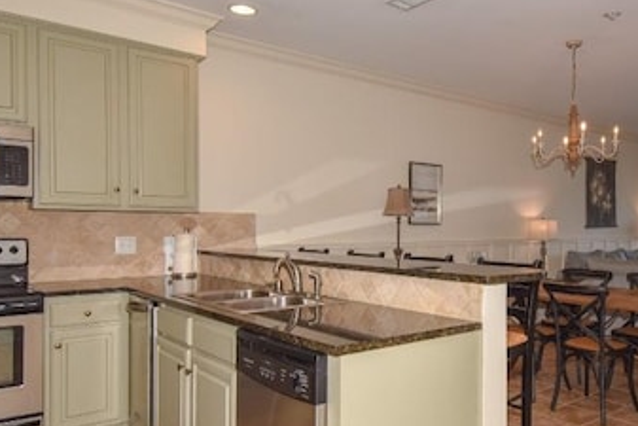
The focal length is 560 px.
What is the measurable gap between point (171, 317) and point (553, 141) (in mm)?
5687

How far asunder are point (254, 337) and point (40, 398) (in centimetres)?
174

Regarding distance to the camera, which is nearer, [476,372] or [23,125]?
[476,372]

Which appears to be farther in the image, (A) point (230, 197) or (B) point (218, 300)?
(A) point (230, 197)

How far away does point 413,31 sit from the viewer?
4.14 m

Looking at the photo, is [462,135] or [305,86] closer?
[305,86]

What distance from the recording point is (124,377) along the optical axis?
353cm

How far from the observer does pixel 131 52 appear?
3908 mm

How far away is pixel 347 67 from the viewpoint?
16.9 ft

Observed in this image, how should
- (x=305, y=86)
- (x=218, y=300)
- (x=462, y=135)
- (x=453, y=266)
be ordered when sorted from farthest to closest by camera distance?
1. (x=462, y=135)
2. (x=305, y=86)
3. (x=218, y=300)
4. (x=453, y=266)

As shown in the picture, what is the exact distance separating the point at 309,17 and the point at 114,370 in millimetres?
2583

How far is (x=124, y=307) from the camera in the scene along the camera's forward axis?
3.54m

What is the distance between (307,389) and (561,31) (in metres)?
3.31

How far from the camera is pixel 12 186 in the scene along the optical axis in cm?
352

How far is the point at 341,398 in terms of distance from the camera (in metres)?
1.75

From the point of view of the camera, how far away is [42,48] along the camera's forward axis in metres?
3.63

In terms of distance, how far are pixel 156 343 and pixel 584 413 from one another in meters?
2.75

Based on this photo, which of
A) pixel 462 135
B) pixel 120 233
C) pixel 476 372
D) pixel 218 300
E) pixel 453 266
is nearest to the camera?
pixel 476 372

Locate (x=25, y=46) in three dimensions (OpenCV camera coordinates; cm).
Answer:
(-159, -93, 359)

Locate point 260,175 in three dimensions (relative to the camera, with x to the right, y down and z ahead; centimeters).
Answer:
(-43, -30, 476)

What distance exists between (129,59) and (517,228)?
466 centimetres

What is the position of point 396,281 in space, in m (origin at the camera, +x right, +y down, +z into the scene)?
(0.35, 0.30, 2.44)

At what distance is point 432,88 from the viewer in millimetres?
5739
